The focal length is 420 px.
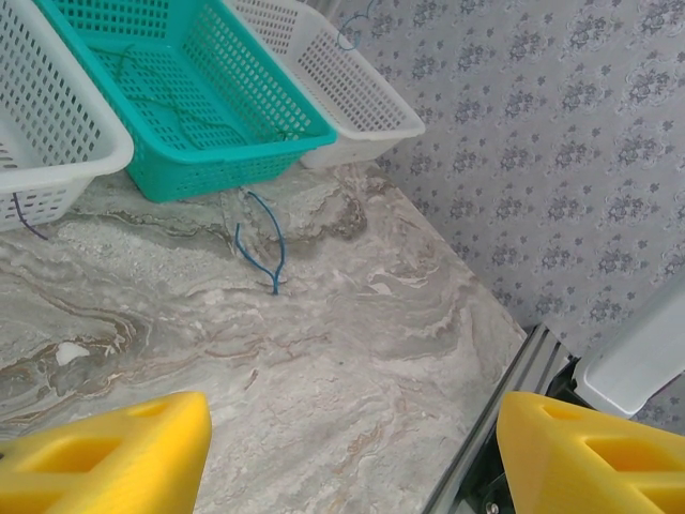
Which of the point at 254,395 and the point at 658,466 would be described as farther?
the point at 254,395

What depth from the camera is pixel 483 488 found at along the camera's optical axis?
0.44 metres

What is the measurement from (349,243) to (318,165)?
0.465 ft

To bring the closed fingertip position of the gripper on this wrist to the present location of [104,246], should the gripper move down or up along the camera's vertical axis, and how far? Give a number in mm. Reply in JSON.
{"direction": "up", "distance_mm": 45}

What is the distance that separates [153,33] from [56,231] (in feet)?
1.27

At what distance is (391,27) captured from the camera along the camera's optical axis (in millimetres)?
767

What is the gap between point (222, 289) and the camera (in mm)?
432

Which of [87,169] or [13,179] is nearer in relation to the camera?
[13,179]

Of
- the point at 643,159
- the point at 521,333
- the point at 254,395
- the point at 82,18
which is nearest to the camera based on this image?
the point at 254,395

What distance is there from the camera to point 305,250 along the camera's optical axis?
0.54 meters

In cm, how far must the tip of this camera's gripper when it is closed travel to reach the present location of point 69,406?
30.0

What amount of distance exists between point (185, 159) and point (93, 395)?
8.00 inches

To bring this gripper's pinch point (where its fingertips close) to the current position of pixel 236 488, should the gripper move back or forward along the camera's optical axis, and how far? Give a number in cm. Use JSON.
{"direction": "forward", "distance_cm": 23.5}

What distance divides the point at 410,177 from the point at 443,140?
0.10m

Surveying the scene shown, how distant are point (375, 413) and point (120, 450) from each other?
1.325 ft

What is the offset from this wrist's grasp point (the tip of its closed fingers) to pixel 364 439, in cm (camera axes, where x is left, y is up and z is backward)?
(-1.5, -14.6, -32.3)

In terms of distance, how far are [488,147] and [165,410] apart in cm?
73.9

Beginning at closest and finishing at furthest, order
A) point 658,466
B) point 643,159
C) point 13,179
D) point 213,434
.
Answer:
point 658,466
point 13,179
point 213,434
point 643,159

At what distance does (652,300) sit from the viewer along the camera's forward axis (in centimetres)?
36.6

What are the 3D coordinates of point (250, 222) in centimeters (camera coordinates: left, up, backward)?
(11.8, 4.3, -51.5)

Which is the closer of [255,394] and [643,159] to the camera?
[255,394]

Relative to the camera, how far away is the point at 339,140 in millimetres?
562

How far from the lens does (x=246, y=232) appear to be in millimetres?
499

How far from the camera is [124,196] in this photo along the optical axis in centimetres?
43.7

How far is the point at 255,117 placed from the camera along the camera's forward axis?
595mm

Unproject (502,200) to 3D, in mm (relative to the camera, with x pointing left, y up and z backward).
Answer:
(-273, 100, -739)

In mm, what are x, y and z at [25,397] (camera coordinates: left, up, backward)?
(225, -98, -290)
